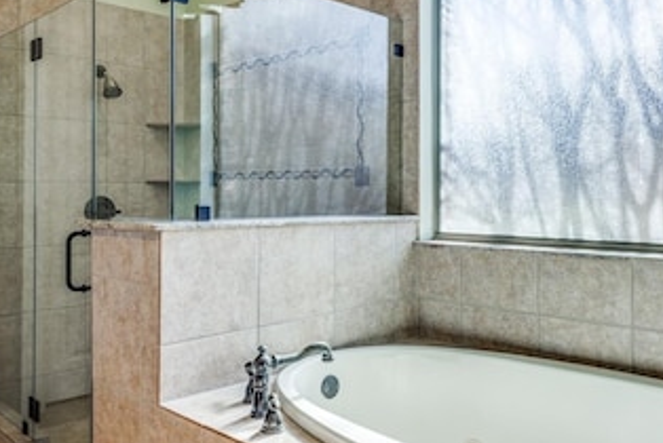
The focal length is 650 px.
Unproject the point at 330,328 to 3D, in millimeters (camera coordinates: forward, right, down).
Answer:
(2187, 6, 350)

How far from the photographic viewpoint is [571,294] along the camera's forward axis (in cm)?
200

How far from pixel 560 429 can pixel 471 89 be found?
4.06 feet

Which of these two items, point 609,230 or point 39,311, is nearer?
point 609,230

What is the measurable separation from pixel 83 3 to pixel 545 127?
1.76m

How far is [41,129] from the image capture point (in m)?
2.72

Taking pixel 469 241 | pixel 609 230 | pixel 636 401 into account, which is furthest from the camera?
pixel 469 241

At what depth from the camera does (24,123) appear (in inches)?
111

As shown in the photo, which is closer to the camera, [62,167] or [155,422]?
[155,422]

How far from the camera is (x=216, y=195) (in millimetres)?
1950

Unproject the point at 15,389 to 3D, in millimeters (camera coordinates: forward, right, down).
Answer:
(2860, -1293, 687)

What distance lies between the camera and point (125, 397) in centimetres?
188

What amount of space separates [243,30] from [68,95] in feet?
2.84

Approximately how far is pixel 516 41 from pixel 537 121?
0.31 meters

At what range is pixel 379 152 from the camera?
8.29 ft

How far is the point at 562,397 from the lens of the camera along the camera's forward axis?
1860 mm

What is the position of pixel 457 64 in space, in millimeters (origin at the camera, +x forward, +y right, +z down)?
(2444, 493, -612)

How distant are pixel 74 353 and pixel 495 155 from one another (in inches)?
64.8

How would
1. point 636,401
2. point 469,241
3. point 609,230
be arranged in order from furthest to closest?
point 469,241, point 609,230, point 636,401

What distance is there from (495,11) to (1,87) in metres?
2.13

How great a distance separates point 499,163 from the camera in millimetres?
2322

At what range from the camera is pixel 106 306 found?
6.47ft

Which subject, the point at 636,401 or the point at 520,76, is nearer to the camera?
the point at 636,401
